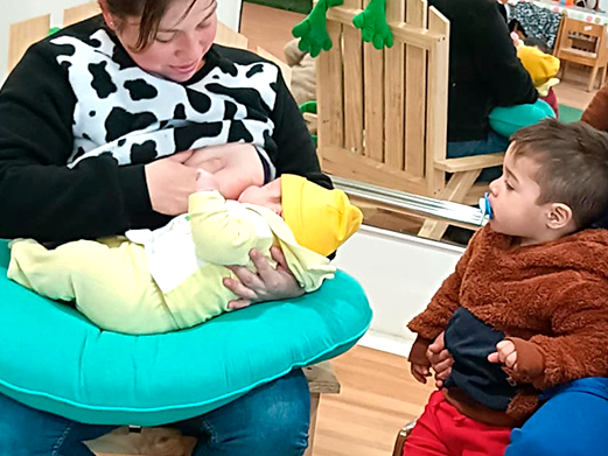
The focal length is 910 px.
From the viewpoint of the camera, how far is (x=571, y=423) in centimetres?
132

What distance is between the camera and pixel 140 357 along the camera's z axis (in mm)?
1347

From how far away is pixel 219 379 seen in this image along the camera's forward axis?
136 cm

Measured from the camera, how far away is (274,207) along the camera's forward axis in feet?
4.93

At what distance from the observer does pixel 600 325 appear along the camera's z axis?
4.64 feet

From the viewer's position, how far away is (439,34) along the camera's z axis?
2278 mm

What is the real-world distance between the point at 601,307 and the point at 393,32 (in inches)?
45.3

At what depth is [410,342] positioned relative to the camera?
8.41 ft

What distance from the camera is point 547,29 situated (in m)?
2.28

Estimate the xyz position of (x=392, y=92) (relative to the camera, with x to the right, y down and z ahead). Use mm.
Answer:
(235, -358, 2400)

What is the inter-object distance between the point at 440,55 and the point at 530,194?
2.94 ft

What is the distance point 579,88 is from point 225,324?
129 centimetres

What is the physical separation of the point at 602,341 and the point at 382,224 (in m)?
1.18

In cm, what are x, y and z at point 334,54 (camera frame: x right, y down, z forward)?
(8, -47, 245)

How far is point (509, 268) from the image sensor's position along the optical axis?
4.93ft

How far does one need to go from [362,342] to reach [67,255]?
1311 mm

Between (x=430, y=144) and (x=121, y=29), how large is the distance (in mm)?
1119

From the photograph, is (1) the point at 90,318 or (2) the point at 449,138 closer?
(1) the point at 90,318

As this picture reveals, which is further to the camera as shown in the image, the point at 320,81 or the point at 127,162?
the point at 320,81

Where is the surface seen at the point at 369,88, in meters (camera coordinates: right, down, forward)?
(0.18, -0.37, 2.43)
